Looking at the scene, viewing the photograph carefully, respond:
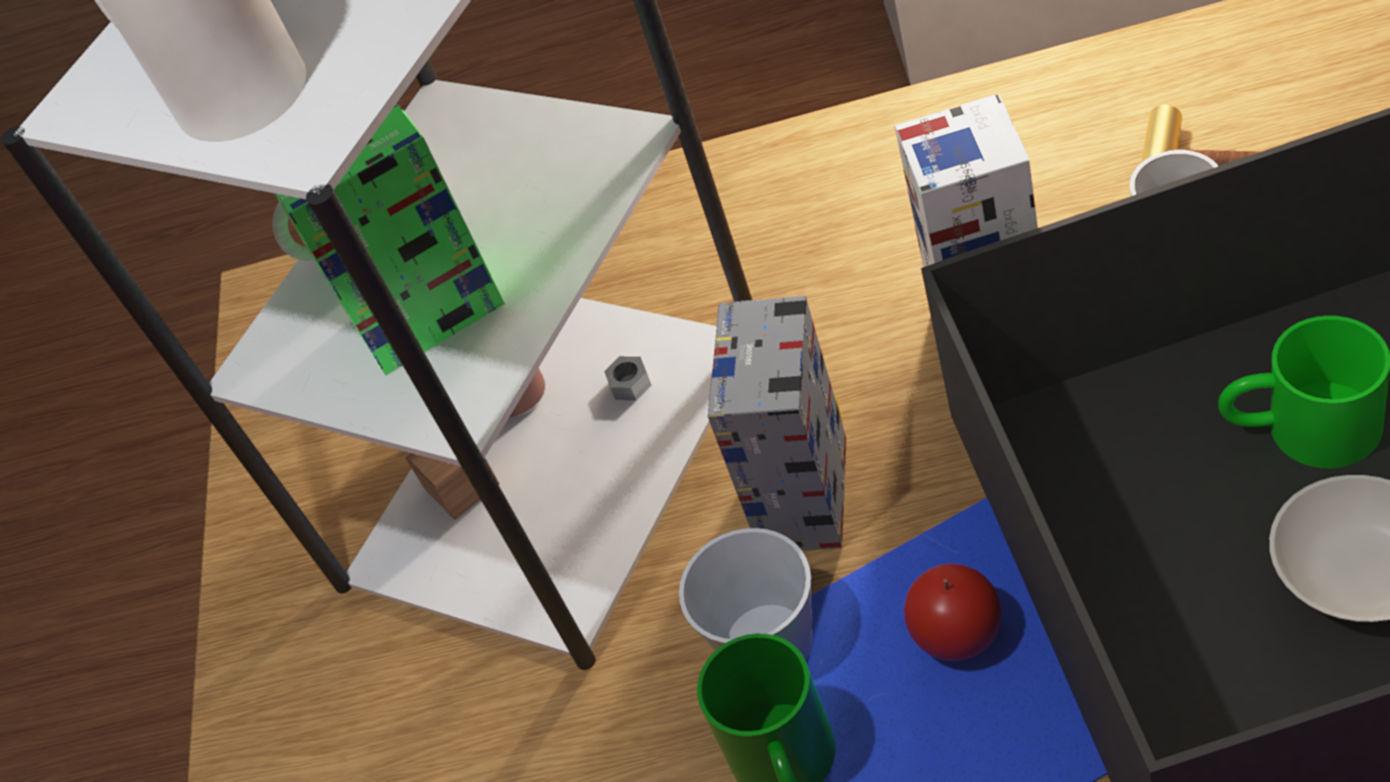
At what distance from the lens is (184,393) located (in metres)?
2.762

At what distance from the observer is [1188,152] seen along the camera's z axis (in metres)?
1.296

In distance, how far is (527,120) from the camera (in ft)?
4.186

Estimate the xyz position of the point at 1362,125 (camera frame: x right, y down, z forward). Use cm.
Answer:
(45.4, -18.1, 119.2)

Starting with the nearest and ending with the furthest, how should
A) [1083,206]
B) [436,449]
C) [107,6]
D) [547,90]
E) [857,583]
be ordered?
[107,6], [436,449], [857,583], [1083,206], [547,90]

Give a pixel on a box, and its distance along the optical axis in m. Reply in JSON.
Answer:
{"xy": [778, 421], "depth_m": 1.165}

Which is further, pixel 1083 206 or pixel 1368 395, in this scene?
pixel 1083 206

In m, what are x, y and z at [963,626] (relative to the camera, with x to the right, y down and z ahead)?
(0.177, 0.156, 1.158)

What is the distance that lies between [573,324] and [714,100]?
4.871ft

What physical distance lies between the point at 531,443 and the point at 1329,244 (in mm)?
625

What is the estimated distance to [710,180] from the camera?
4.197 ft

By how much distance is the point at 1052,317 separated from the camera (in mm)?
1266

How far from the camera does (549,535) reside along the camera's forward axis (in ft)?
4.410

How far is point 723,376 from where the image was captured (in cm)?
118.5

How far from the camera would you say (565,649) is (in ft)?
4.188

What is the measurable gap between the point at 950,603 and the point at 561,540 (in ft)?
1.068

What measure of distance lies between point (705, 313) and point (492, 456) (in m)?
0.213

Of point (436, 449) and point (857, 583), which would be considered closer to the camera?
point (436, 449)
